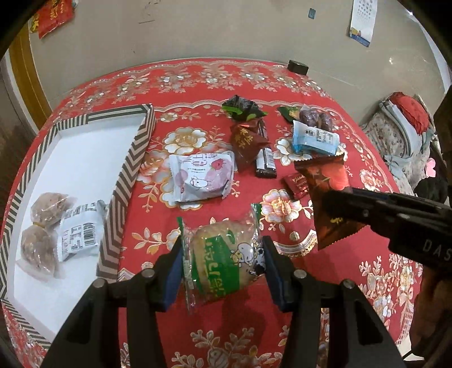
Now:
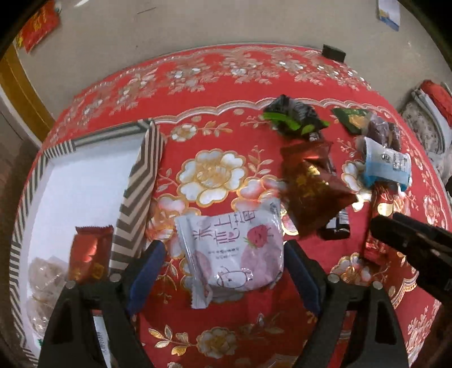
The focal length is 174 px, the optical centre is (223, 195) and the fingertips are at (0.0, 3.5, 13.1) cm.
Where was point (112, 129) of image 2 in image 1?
[120, 109]
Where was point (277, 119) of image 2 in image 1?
[231, 110]
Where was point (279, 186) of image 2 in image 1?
[227, 147]
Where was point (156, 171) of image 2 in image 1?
[150, 137]
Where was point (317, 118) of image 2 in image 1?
[258, 109]
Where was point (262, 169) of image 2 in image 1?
[217, 138]
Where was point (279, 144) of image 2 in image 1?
[231, 126]
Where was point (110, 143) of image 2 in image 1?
[117, 119]
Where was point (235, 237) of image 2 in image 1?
[204, 164]
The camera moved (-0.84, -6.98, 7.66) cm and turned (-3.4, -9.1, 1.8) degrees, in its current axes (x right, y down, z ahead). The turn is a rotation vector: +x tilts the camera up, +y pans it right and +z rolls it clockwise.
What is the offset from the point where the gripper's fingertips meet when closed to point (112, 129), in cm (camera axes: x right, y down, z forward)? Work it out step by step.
Same point in image 1: (120, 109)
Lens distortion: too large to triangulate
Depth by eye: about 13.9 cm
Right of the camera: about -11.2 cm
Down from the camera: about -6.6 cm
Offset = (right, down, depth) - fingertips = (-11.2, -6.6, 13.9) - (0.0, 3.5, 13.1) = (-11.2, -10.1, 0.8) cm
Would closing now pinch that exact spot? no
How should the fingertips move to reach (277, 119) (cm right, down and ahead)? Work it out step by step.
Same point in image 1: (231, 110)
Lens distortion: too large to triangulate
Depth by eye: about 15.3 cm
Right of the camera: about 5.3 cm
Down from the camera: about -7.5 cm
Offset = (right, down, depth) - fingertips = (5.3, -7.5, 15.3) - (0.0, 3.5, 13.1) = (5.3, -11.0, 2.2) cm
Would closing now pinch that exact spot? no
